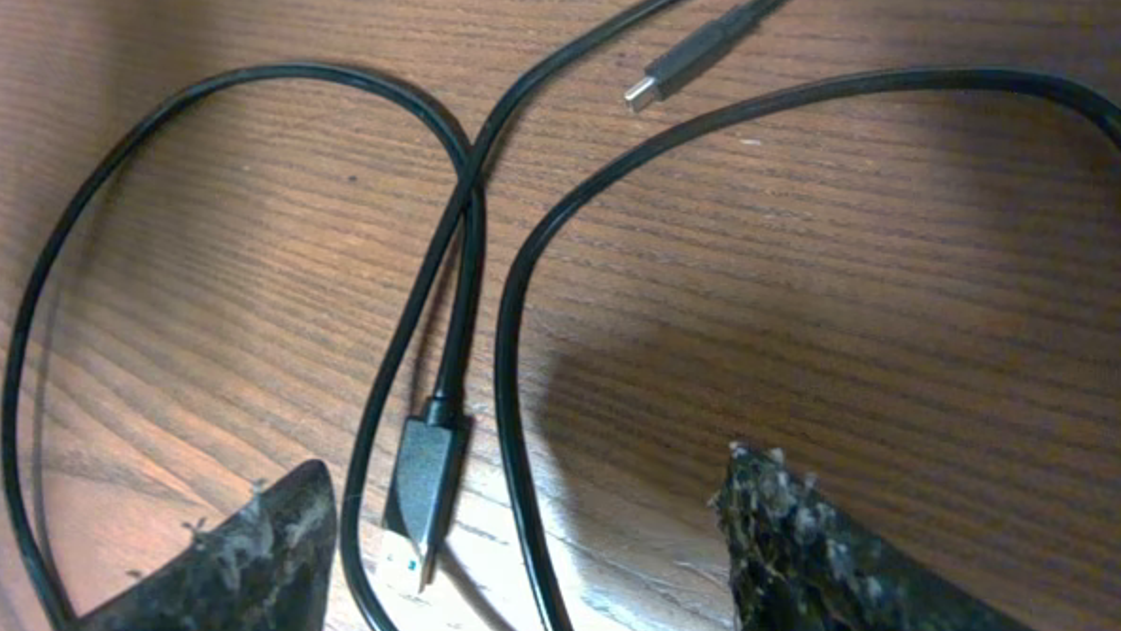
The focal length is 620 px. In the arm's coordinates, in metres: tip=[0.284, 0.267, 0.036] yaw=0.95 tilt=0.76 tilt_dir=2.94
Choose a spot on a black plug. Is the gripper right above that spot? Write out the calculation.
Black plug: pixel (431, 452)
Going straight down, the gripper lands at: (584, 507)
Error right in the picture ≈ -0.035 m
Error up in the picture ≈ 0.012 m
Picture right, in the arm's axes = (cos(yaw), sin(yaw)) = (cos(0.95), sin(0.95)) = (0.582, 0.813)
Picture up, in the arm's axes = (-sin(yaw), cos(yaw)) = (-0.813, 0.582)
Move = error right × picture right + error up × picture up = -0.035 × (0.582, 0.813) + 0.012 × (-0.813, 0.582) = (-0.030, -0.021) m
Goal = tip + move = (0.284, 0.267) + (-0.030, -0.021) = (0.254, 0.246) m
Distance to move = √((-0.030)² + (-0.021)²) = 0.037 m
Lined up (within 0.02 m)? 0.037 ≥ 0.02, so no
